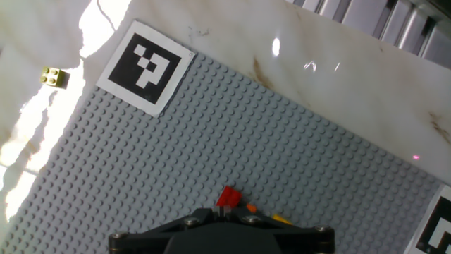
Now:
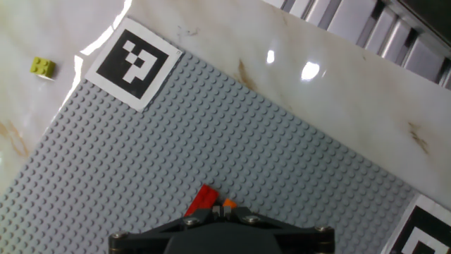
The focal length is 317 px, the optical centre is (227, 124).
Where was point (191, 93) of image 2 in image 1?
[206, 95]
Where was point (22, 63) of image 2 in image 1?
[31, 73]
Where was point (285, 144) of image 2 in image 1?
[306, 141]
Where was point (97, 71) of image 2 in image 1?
[109, 78]
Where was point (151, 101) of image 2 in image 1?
[166, 106]
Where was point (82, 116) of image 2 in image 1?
[96, 124]
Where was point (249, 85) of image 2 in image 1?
[265, 83]
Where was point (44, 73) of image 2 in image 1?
[54, 82]
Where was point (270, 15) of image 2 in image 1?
[283, 11]
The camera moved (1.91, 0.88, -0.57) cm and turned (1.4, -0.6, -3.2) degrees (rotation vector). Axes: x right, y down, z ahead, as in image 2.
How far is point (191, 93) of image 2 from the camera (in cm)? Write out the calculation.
Same point in image 1: (206, 95)
Lens distortion: small
With the camera's turn undone = (206, 95) rotated by (-1.4, 0.6, 3.2) degrees = (211, 102)
Parallax in x = 211 - 191 = 20 px
Pixels from centre = 211 - 227 = -16 px
Depth = (focal length * move right - pixels from centre * move ahead) / parallax = (317 * 1.91 - (-16) * (-0.57)) / 20 = (605.47 - 9.12) / 20 = 596.35 / 20 = 29.8 cm
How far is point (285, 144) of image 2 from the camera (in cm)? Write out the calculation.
Same point in image 1: (306, 141)
Lens distortion: small
With the camera's turn undone = (306, 141) rotated by (-1.4, 0.6, 3.2) degrees = (308, 153)
Parallax in x = 308 - 285 = 23 px
Pixels from centre = 308 - 227 = 81 px
Depth = (focal length * move right - pixels from centre * move ahead) / parallax = (317 * 1.91 - 81 * (-0.57)) / 23 = (605.47 - (-46.17)) / 23 = 651.64 / 23 = 28.3 cm
